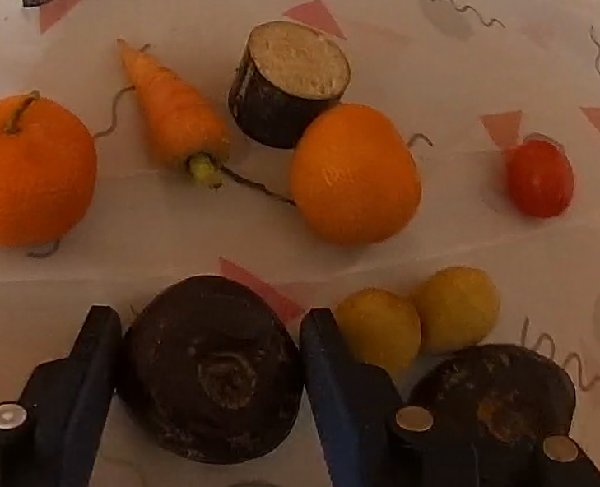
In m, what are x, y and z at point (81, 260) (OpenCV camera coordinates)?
(-0.058, 0.005, 0.127)

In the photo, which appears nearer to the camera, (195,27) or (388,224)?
(388,224)

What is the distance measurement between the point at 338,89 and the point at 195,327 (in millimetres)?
86

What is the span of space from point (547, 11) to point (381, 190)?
0.207 meters

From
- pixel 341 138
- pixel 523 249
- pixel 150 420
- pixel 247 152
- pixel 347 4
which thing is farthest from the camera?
pixel 347 4

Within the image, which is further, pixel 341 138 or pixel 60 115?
pixel 341 138

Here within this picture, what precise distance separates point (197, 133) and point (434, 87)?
0.378 feet

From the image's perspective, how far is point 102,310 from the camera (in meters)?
0.108

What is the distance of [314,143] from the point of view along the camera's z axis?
13.7 centimetres

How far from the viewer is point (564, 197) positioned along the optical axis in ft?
0.594

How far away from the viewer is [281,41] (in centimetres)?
15.2

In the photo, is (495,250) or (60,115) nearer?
(60,115)

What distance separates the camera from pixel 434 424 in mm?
81

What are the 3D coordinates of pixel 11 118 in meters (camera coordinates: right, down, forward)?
(-0.066, -0.028, 0.100)

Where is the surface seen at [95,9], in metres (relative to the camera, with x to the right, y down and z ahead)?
(-0.075, -0.088, 0.164)

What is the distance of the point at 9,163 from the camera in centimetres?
10.0

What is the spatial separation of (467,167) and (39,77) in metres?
0.160

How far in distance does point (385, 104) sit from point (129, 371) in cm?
13.7

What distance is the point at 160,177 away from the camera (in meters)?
0.145

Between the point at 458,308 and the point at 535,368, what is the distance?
0.029 metres

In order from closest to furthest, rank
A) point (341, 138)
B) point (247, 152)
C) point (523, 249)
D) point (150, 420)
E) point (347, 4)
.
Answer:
point (150, 420)
point (341, 138)
point (247, 152)
point (523, 249)
point (347, 4)

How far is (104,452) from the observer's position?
110mm

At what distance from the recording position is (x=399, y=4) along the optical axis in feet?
0.729
